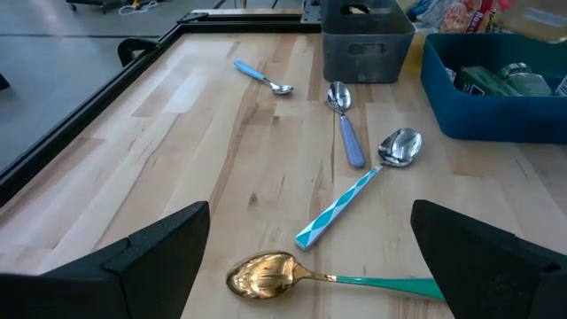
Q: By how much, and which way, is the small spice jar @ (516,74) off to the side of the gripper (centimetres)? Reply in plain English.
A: The left-right offset of the small spice jar @ (516,74) with respect to the end effector is 28.8 cm right.
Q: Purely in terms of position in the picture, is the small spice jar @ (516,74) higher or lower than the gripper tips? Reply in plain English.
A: The small spice jar @ (516,74) is higher in the picture.
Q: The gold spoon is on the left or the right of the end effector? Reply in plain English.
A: The side of the gripper that the gold spoon is on is the left.
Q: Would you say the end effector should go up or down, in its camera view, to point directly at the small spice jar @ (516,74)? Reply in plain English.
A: Pointing the TCP at the small spice jar @ (516,74) means moving it in the image up.
